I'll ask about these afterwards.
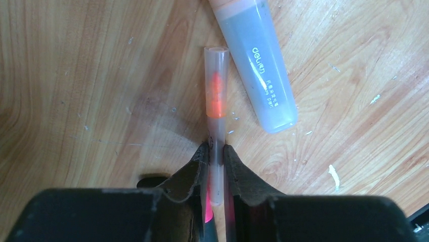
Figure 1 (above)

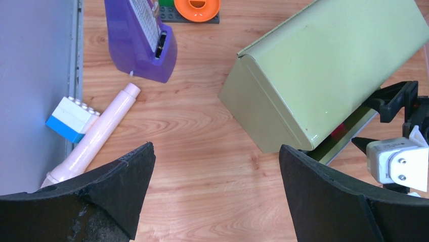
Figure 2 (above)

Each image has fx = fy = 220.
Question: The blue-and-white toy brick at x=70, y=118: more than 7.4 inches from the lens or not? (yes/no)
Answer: Yes.

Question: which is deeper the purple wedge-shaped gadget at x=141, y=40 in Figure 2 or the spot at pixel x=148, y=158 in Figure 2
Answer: purple wedge-shaped gadget at x=141, y=40 in Figure 2

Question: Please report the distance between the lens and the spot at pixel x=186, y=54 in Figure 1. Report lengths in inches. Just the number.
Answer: 4.6

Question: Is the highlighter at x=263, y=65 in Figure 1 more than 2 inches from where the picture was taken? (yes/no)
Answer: Yes.

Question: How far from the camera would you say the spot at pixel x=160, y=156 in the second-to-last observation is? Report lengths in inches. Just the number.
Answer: 6.0

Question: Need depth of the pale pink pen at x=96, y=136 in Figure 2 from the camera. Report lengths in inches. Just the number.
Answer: 14.7

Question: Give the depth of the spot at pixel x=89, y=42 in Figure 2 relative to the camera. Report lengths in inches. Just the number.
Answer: 16.9

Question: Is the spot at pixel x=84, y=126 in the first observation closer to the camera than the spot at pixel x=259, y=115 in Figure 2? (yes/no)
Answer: Yes.

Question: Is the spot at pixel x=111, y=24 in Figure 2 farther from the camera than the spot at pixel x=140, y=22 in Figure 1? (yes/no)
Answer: Yes.

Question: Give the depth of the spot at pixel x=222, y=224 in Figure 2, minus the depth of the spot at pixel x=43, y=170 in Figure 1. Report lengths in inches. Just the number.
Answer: 10.1

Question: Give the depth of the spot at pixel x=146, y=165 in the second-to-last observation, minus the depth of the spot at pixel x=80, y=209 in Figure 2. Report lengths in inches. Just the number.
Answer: 3.5

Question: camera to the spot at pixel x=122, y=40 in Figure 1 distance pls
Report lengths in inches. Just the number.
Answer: 4.4

